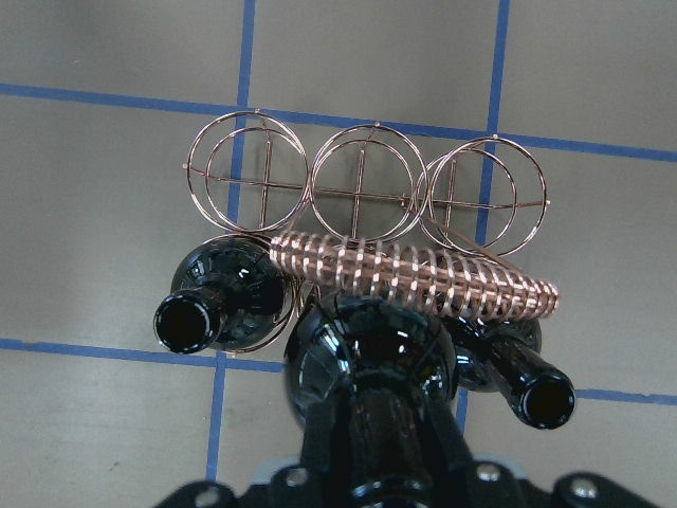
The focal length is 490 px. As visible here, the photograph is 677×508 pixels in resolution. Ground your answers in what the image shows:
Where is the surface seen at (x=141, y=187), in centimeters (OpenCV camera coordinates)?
(-19.1, -5.9, 45.7)

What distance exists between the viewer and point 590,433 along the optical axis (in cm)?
48.5

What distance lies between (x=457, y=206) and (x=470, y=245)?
0.199 feet

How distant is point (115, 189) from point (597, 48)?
472mm

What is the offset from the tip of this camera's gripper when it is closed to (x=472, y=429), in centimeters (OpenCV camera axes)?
(11.5, 11.6, 32.2)

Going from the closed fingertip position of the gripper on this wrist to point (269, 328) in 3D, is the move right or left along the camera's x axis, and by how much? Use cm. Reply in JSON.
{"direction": "left", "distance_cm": 5.8}

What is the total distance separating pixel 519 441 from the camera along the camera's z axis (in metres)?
0.483

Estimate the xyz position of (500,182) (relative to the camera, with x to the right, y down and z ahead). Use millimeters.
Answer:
(149, -65, 468)

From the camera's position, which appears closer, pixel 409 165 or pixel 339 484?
pixel 339 484

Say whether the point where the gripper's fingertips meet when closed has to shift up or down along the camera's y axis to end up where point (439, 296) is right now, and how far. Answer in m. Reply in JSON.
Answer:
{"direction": "up", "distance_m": 0.046}

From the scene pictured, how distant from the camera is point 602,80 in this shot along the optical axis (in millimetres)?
462

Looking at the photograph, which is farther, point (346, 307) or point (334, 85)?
point (334, 85)

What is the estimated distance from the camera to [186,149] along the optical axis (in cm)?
45.6

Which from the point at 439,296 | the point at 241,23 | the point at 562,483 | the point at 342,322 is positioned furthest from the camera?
the point at 241,23

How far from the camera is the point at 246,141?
45.7cm

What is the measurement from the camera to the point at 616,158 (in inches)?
18.39

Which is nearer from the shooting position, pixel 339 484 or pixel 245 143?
pixel 339 484

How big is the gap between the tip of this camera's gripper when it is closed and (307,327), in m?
0.052

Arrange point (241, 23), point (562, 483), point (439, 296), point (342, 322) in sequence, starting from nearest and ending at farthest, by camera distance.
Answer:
point (562, 483) → point (439, 296) → point (342, 322) → point (241, 23)

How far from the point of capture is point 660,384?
1.585 feet

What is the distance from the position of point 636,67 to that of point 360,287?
458 mm

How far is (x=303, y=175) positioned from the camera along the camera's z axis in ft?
1.509

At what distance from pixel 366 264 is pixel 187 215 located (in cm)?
35.5

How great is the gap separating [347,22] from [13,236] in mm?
371

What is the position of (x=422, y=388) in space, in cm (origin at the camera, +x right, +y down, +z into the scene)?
(2.8, 4.9, 17.4)

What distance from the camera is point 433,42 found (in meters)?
0.456

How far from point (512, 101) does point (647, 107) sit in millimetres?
131
